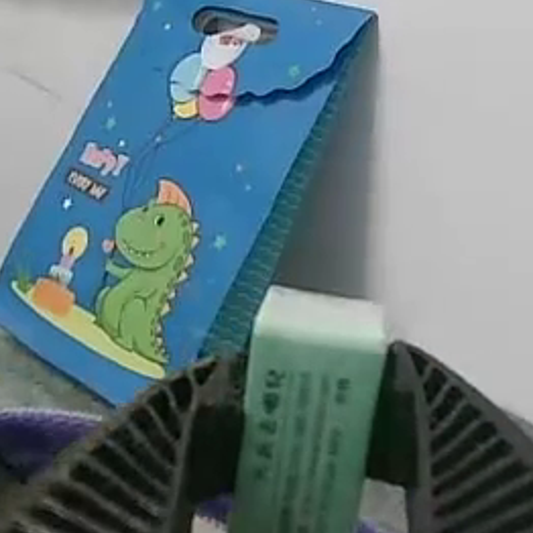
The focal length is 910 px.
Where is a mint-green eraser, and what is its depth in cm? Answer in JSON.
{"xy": [295, 499], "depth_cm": 11.6}
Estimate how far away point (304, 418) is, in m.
0.11
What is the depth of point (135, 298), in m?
0.54
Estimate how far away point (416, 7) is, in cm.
51.7
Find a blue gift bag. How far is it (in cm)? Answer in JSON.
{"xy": [186, 214], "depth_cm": 54.0}
